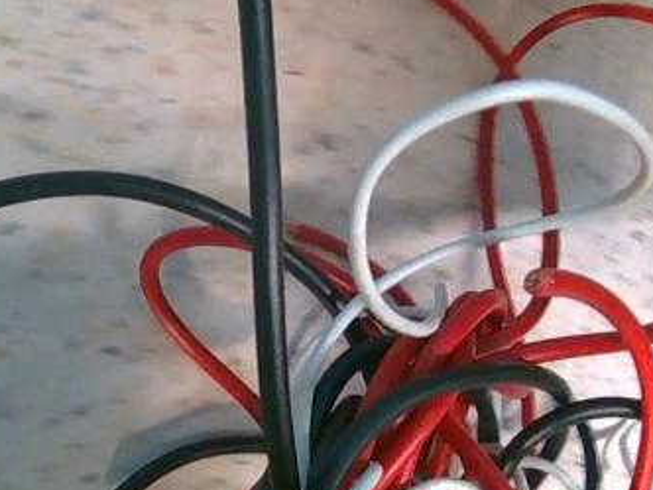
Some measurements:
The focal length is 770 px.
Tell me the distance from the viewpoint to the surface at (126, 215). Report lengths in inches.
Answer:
roughly 5.4in
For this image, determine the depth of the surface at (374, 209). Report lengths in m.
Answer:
roughly 0.165m
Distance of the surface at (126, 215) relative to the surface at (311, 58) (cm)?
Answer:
roughly 5.6cm
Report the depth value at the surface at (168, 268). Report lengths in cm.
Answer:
roughly 13.8cm
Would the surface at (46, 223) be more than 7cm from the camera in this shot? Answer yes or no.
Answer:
yes
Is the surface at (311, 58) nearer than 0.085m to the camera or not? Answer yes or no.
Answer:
no
